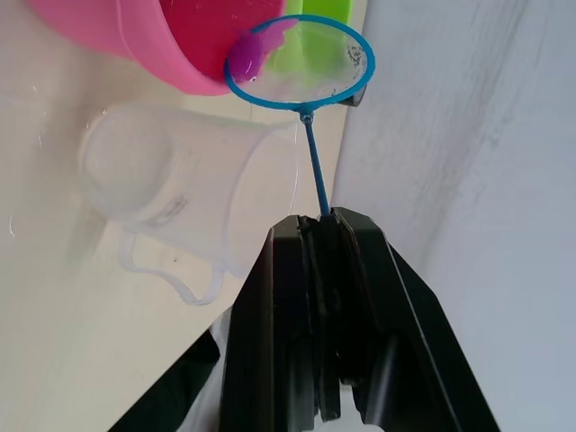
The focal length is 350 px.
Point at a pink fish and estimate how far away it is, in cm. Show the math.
Position in the image: (248, 53)
Edges: (246, 34), (269, 52)
Apparent size = √((269 − 246)² + (52 − 34)²) = 29 px
Physical size ≈ 1.4 cm
Depth = focal length × physical size / apparent size = 350 × 1.4 / 29 = 16.9 cm
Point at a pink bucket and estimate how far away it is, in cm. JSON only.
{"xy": [130, 29], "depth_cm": 13.3}
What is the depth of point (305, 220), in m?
0.084
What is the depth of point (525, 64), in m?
0.580
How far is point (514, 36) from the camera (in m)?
0.575
